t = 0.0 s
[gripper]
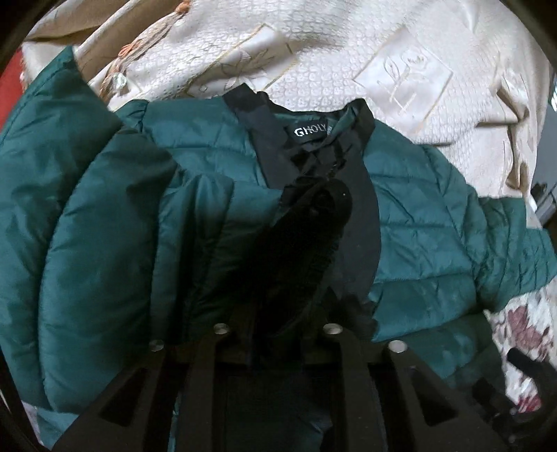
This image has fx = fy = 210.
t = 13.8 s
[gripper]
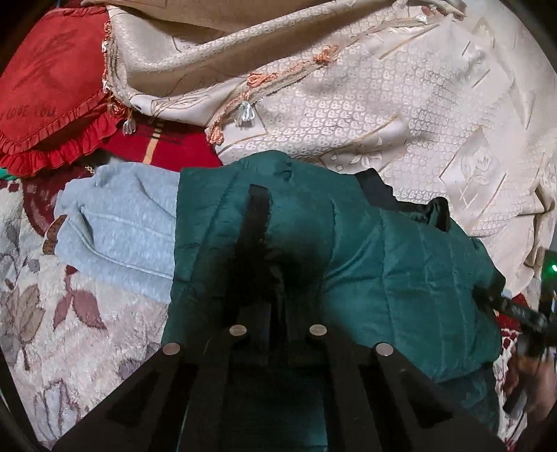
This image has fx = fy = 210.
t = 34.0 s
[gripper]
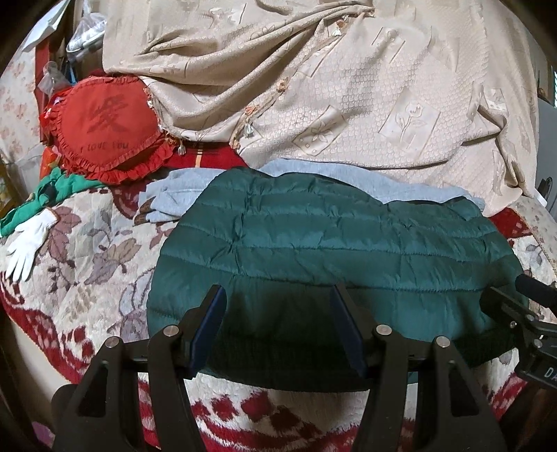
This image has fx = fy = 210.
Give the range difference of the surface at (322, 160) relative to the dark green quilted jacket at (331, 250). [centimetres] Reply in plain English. Something like 25.0 centimetres.
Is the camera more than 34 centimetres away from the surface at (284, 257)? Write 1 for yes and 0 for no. 0
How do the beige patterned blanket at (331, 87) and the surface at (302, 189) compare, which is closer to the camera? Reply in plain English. The surface at (302, 189), it seems.
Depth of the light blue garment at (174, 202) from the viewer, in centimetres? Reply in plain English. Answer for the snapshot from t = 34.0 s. That's 36.5 centimetres.
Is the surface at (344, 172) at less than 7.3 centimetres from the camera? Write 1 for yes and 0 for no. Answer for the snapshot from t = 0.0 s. 0
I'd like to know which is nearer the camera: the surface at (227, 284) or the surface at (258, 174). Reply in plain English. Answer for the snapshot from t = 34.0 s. The closer one is the surface at (227, 284).
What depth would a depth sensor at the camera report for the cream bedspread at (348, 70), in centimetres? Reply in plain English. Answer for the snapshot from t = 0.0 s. 21.0 centimetres.
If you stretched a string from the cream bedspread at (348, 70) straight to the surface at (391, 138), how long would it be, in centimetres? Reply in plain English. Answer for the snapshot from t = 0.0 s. Around 11.3 centimetres, point to point.
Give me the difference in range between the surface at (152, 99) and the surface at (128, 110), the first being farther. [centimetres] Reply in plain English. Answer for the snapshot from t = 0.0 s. That's about 2.9 centimetres.
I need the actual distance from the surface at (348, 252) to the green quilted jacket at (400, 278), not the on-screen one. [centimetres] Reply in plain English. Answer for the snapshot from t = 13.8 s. It's about 5.7 centimetres.
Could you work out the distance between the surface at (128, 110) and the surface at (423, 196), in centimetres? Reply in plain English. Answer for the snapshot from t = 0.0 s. approx 31.0 centimetres
